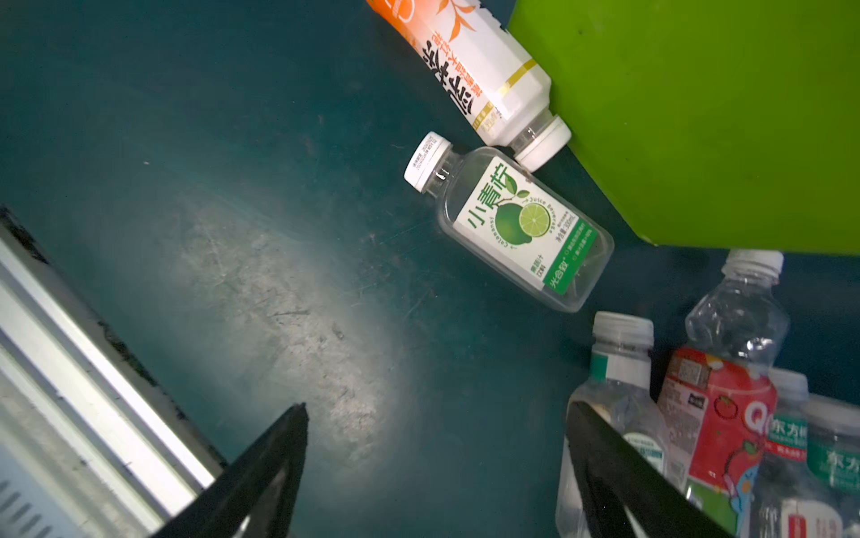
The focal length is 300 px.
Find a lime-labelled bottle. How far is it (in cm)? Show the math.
Pixel: (500, 211)
Opposite edges: (416, 150), (595, 281)
Size in the image = sqrt((595 - 416)^2 + (281 - 150)^2) = 222 px
Physical size ≈ 15.4 cm
Distance from the camera = focal length * physical size / size in the image = 300 * 15.4 / 222 = 20.8 cm
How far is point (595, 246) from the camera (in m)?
0.216
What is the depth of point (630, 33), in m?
0.157
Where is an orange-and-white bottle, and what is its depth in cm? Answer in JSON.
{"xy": [485, 70], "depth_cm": 20.0}
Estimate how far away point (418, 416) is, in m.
0.248
